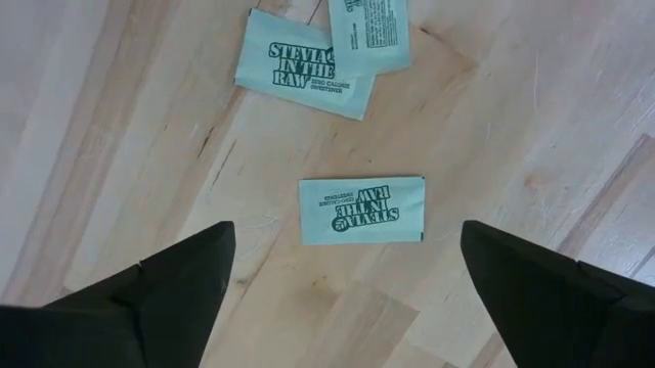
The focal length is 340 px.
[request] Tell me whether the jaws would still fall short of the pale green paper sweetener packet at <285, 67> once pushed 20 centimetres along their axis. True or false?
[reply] False
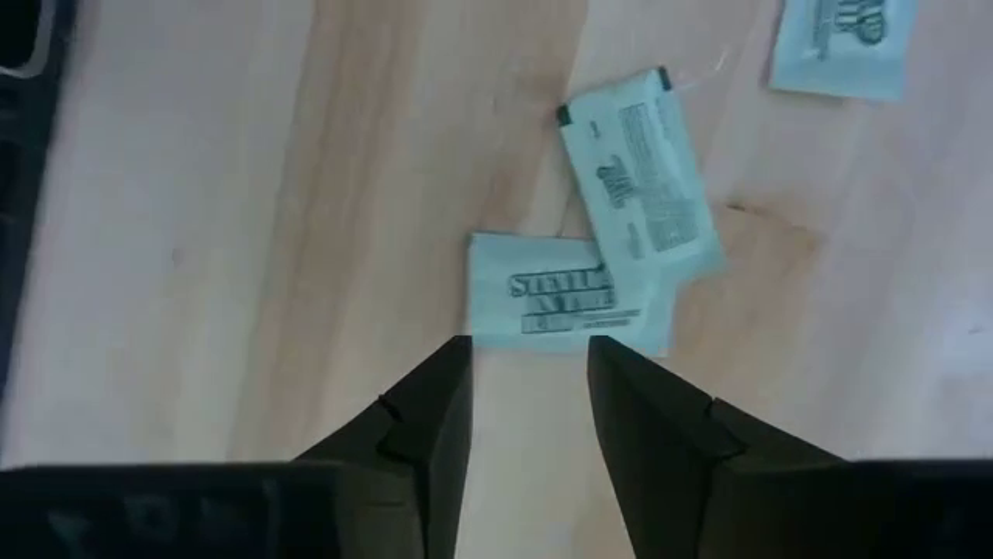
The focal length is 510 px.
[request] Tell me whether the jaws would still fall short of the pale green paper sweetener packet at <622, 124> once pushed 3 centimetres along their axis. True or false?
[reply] True
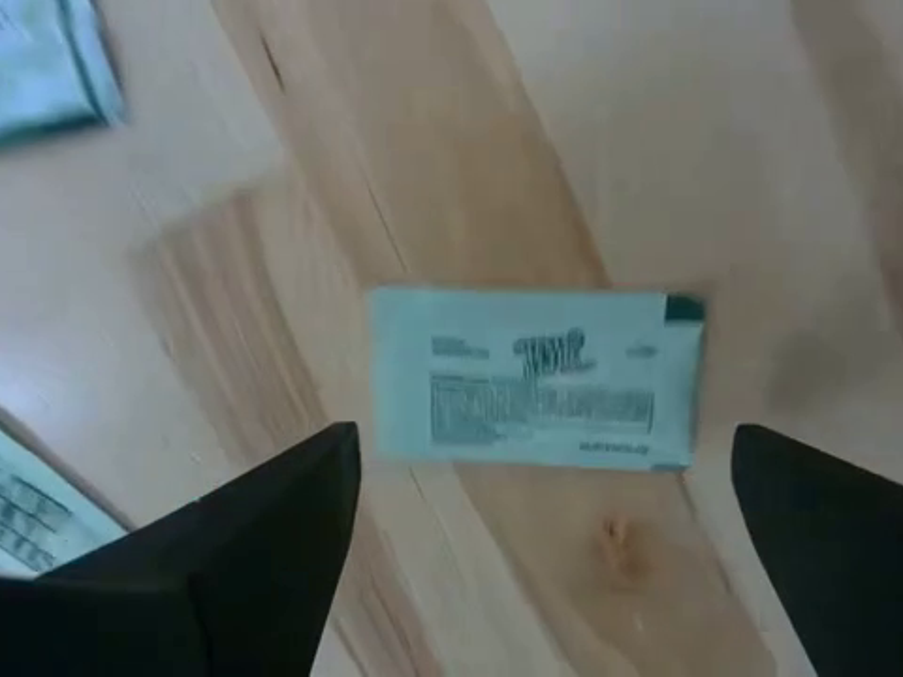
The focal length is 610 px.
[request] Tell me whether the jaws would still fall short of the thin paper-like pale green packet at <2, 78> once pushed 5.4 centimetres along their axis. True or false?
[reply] False
